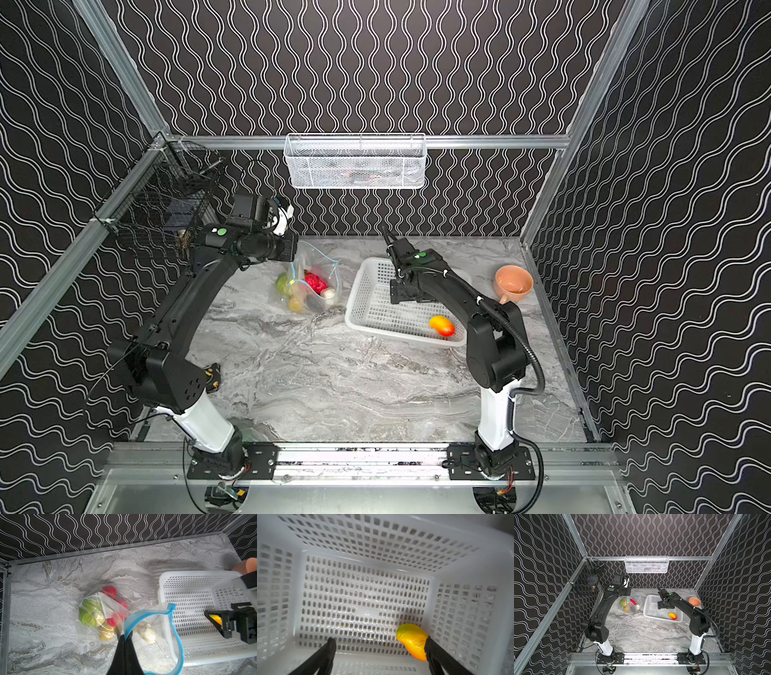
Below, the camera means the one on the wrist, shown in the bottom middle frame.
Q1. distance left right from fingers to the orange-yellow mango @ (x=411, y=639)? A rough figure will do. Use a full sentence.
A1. For the fingers to line up with the orange-yellow mango @ (x=411, y=639), the hand should shift 2 inches right.

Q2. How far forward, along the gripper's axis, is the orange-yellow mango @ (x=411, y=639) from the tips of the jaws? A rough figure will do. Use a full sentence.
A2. The approach depth from the fingertips to the orange-yellow mango @ (x=411, y=639) is about 2 inches.

